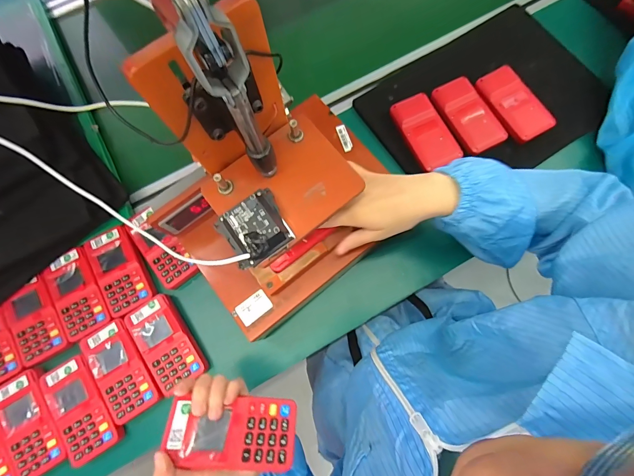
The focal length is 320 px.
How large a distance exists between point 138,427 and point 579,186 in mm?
601

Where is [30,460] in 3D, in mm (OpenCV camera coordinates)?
(-349, 271, 410)

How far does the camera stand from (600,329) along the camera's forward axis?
0.760 ft

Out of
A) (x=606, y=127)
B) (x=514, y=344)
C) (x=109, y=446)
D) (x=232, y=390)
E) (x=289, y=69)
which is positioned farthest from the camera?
(x=289, y=69)

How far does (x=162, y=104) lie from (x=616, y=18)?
71.9cm

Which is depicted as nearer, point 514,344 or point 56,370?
point 514,344

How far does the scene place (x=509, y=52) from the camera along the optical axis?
52.9cm

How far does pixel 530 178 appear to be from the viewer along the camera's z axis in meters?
0.350

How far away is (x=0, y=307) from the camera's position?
454 millimetres

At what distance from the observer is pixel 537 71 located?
1.698ft

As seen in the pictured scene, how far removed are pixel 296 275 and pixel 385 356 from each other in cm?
13.2

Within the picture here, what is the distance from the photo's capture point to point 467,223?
34.5cm

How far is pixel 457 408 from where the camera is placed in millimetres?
236

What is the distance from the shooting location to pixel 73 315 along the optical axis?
0.453 metres

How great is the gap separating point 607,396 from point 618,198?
0.835ft

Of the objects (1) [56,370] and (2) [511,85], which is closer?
(1) [56,370]

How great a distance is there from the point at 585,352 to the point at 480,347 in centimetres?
13.0

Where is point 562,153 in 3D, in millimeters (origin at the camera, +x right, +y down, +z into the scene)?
(393, -136, 505)

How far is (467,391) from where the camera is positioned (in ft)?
0.811

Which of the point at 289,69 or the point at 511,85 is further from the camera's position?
the point at 289,69

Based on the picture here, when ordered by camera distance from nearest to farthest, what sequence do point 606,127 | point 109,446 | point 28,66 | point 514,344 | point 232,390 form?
point 514,344 → point 232,390 → point 109,446 → point 606,127 → point 28,66

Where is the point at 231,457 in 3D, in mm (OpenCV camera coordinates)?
(-78, 202, 304)

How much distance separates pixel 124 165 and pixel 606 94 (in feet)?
2.450
